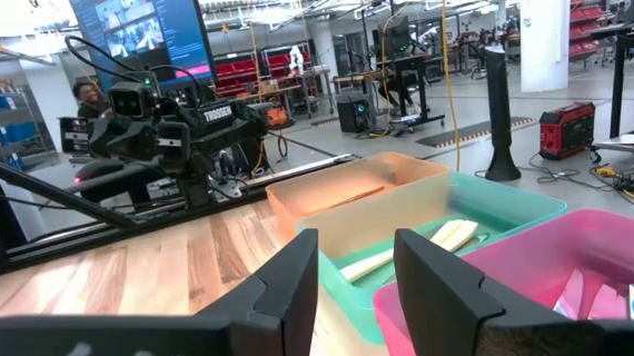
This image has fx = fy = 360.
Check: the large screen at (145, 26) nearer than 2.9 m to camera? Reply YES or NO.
YES
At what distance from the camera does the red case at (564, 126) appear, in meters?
Looking through the camera, the red case at (564, 126) is about 2.919 m away.
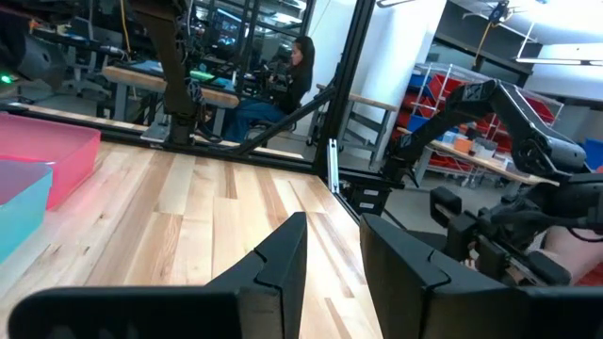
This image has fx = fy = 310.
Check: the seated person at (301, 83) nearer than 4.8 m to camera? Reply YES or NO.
YES
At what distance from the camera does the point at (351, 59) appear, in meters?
Looking through the camera, the point at (351, 59) is about 0.734 m away.
